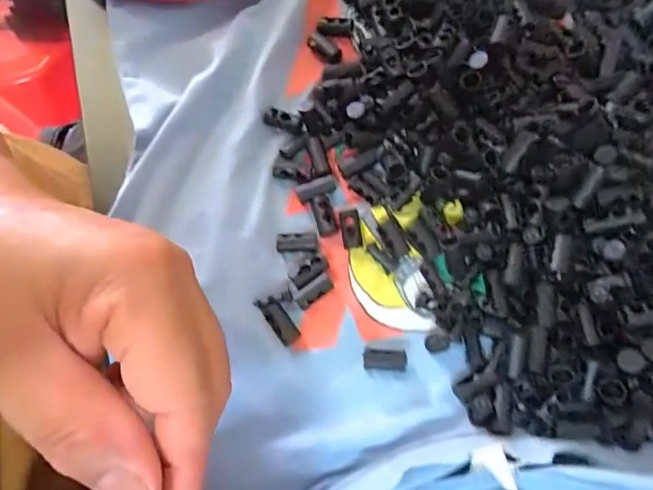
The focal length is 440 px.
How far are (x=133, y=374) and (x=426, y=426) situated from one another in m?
0.12

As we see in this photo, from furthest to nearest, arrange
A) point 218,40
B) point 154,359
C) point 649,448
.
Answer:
point 218,40
point 649,448
point 154,359

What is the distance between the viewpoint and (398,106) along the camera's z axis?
20.4cm

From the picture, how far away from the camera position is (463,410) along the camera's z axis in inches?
7.37

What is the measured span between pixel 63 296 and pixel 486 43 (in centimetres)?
20.1

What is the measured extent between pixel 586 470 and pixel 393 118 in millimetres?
163

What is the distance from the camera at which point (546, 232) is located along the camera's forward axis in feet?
0.61

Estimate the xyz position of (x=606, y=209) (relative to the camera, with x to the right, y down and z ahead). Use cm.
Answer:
(11.6, -1.5, 18.4)

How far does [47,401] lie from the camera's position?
4.52 inches

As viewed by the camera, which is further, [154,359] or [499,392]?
[499,392]

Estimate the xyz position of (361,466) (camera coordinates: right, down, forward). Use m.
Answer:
(0.014, 0.091, 0.182)

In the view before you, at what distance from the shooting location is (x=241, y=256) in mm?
201

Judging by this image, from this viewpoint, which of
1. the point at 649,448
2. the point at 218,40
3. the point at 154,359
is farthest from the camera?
the point at 218,40

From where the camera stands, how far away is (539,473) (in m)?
0.17

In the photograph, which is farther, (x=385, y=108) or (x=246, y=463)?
(x=385, y=108)

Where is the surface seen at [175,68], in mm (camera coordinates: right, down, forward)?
(-75, -88, 222)

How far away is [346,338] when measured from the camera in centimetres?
19.5

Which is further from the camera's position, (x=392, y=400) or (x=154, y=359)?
(x=392, y=400)

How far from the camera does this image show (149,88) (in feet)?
0.72

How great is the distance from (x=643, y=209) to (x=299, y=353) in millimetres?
157

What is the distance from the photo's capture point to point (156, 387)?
121 mm

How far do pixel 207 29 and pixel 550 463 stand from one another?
0.820 feet

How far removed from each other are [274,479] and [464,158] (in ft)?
0.52
